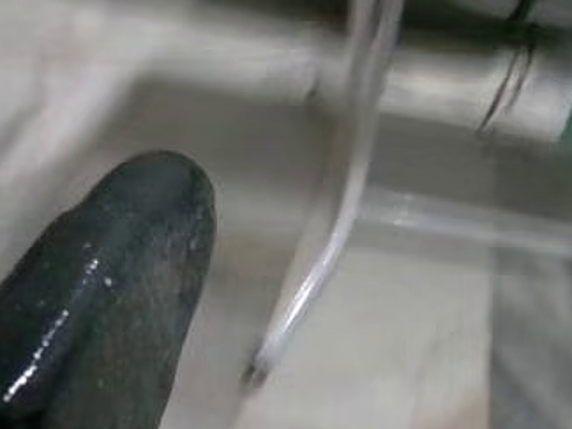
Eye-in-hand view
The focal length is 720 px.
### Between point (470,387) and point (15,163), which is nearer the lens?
point (470,387)

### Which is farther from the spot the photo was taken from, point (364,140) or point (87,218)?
point (364,140)

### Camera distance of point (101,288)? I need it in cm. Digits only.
7.0

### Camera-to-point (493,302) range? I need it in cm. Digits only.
98.3

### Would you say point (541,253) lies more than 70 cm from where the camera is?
Yes

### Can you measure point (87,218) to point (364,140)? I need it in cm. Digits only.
83.5

